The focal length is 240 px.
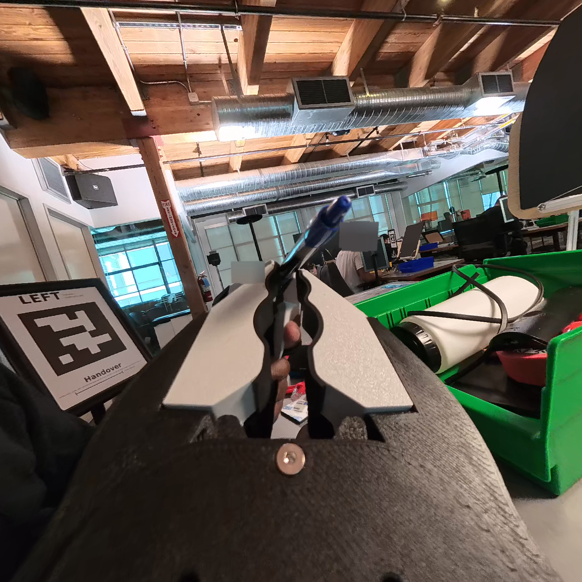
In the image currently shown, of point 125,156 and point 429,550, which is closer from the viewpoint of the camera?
point 429,550

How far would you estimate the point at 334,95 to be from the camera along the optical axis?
8.575ft

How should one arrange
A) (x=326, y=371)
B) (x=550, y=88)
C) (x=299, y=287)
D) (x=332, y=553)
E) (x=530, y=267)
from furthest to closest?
(x=550, y=88)
(x=530, y=267)
(x=299, y=287)
(x=326, y=371)
(x=332, y=553)

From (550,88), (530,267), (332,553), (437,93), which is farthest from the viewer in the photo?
(437,93)

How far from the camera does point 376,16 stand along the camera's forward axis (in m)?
2.001

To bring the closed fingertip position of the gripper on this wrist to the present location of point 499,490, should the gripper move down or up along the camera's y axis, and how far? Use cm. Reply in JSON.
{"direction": "down", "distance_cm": 5.6}

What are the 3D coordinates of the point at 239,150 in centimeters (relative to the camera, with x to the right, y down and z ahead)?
(-88.0, -238.5, 413.6)

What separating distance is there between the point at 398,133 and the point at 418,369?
585.9cm

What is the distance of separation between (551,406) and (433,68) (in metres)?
4.565

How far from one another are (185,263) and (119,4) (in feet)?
6.728

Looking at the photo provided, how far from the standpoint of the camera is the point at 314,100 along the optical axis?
8.372ft

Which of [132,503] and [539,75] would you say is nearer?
[132,503]

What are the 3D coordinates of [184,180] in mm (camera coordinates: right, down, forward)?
(-1906, -1971, 4368)

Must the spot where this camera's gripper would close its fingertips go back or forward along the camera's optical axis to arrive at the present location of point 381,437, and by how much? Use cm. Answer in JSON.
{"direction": "back", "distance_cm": 9.4}

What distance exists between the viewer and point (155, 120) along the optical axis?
2.776 metres

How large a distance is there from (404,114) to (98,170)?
431.5 cm

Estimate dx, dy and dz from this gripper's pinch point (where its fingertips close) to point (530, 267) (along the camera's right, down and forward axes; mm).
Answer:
(343, -19, 194)

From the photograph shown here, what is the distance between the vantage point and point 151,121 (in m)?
2.764

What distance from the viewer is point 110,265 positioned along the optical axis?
4557mm

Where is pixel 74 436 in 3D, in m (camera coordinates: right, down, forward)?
(-0.274, 0.184, 0.309)

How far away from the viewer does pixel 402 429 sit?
0.061 m

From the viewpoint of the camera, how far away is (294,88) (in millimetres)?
2472

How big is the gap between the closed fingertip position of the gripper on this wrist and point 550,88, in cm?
71.7

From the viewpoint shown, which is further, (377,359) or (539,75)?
(539,75)

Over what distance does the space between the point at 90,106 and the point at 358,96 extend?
2.926 meters

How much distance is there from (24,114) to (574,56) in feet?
12.781

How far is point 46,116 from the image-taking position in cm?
244.4
